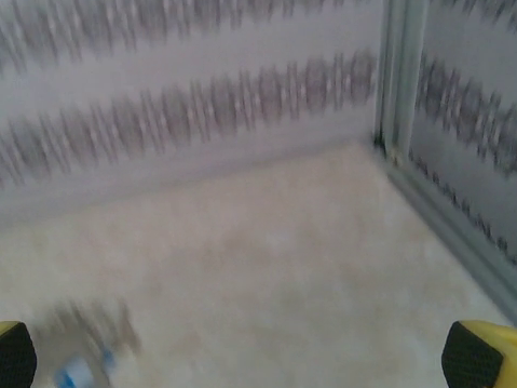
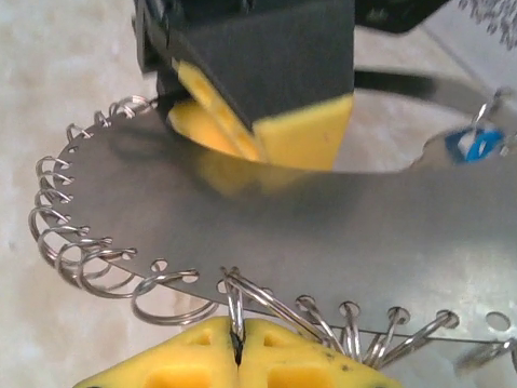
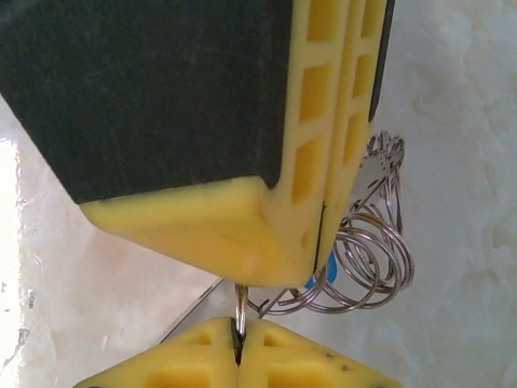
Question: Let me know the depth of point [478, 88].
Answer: 26.5 centimetres

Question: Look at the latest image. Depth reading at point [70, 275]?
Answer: 20.8 centimetres

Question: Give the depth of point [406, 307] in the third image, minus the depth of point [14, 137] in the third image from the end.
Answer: -25.6 centimetres

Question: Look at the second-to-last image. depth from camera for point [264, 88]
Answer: 12.5 centimetres

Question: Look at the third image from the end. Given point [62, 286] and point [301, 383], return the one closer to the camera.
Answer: point [301, 383]

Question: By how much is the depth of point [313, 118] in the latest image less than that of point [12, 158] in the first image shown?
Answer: 43.2 centimetres

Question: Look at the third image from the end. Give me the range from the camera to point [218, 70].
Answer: 49.8 centimetres

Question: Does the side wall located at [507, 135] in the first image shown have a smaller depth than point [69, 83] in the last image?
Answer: no

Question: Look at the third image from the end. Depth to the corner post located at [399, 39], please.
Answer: 51.3 centimetres

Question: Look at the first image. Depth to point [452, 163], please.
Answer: 49.6 centimetres

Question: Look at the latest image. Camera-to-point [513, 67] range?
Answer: 27.2 centimetres

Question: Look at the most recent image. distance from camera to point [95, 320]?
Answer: 20.4 centimetres

